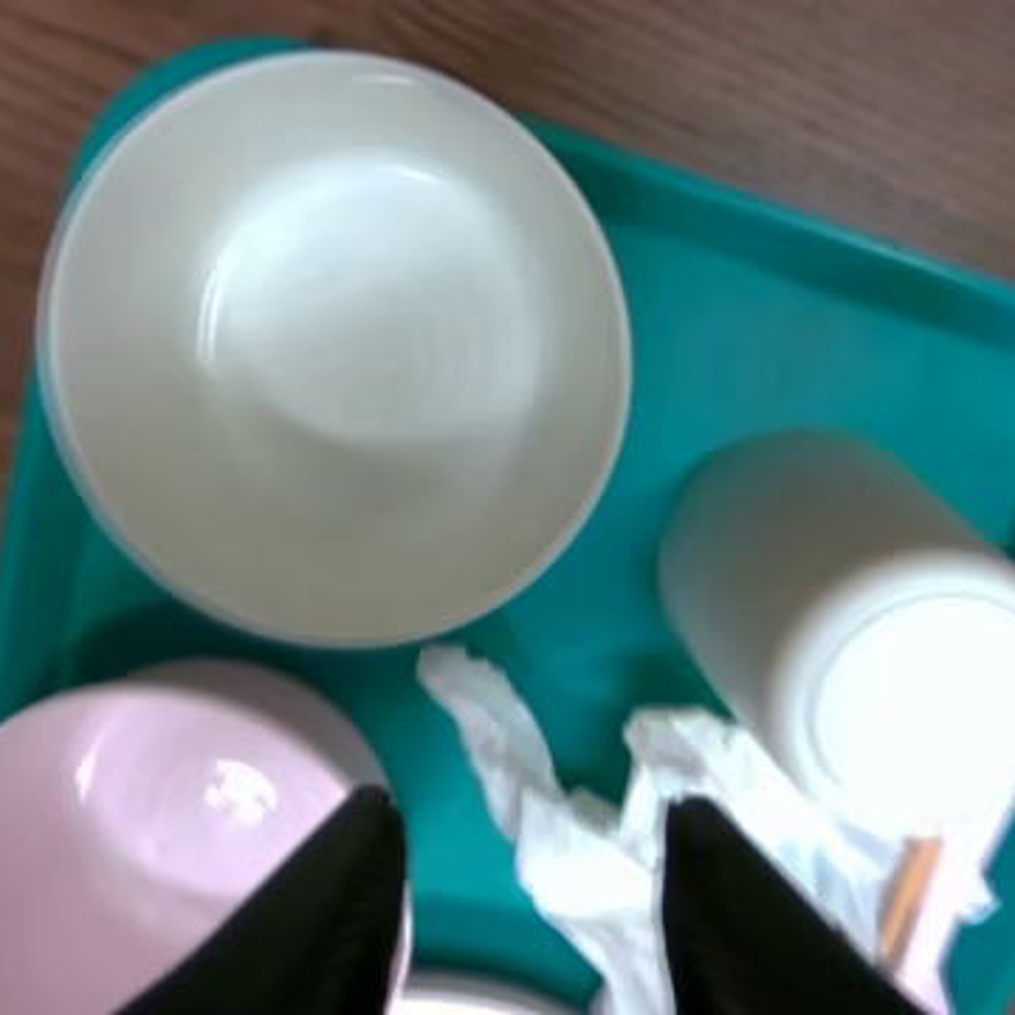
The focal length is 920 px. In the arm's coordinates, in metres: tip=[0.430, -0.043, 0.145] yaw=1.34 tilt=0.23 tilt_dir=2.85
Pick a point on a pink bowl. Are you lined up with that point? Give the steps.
Pink bowl: at (142, 793)
Going straight down, the gripper lands at: (524, 558)
Offset right in the image ≈ -0.108 m
Offset up in the image ≈ -0.084 m
Image right, in the arm's axes = (cos(yaw), sin(yaw)) = (cos(1.34), sin(1.34)) = (0.229, 0.973)
Image up, in the arm's axes = (-sin(yaw), cos(yaw)) = (-0.973, 0.229)
Move = offset right · image right + offset up · image up = -0.108 · (0.229, 0.973) + (-0.084) · (-0.973, 0.229) = (0.057, -0.124) m
Goal = tip + move = (0.430, -0.043) + (0.057, -0.124) = (0.487, -0.167) m
Length of the move = √(0.057² + (-0.124)²) = 0.136 m
Lined up (within 0.02 m)? 0.136 ≥ 0.02, so no
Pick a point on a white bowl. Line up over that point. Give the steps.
White bowl: at (336, 356)
Going straight down, the gripper lands at: (524, 558)
Offset right in the image ≈ -0.046 m
Offset up in the image ≈ 0.040 m
Image right, in the arm's axes = (cos(yaw), sin(yaw)) = (cos(1.34), sin(1.34)) = (0.229, 0.973)
Image up, in the arm's axes = (-sin(yaw), cos(yaw)) = (-0.973, 0.229)
Move = offset right · image right + offset up · image up = -0.046 · (0.229, 0.973) + 0.040 · (-0.973, 0.229) = (-0.049, -0.036) m
Goal = tip + move = (0.430, -0.043) + (-0.049, -0.036) = (0.381, -0.079) m
Length of the move = √((-0.049)² + (-0.036)²) = 0.061 m
Already lined up (within 0.02 m)? 0.061 ≥ 0.02, so no
